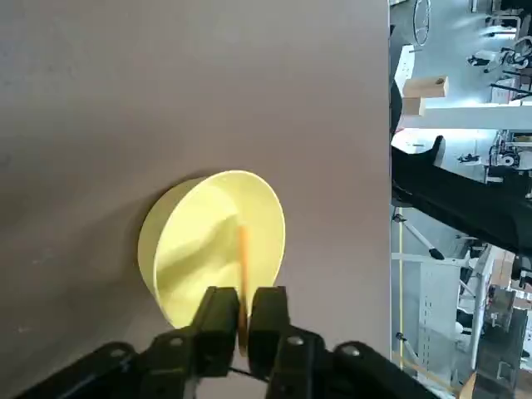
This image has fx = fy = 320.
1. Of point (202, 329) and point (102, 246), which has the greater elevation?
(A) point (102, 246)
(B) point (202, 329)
B
